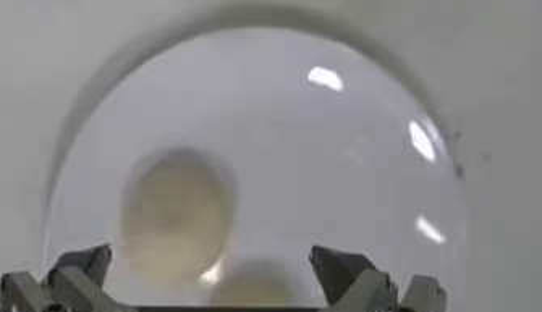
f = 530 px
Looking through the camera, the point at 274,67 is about 384 millimetres away.
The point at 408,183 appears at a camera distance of 410 millimetres.
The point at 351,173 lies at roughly 408 millimetres from the camera.
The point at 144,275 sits 376 millimetres from the camera.
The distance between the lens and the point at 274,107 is 392 millimetres.
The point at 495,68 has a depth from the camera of 444 millimetres.
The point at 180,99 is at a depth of 370 millimetres.
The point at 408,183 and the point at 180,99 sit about 178 millimetres from each other.
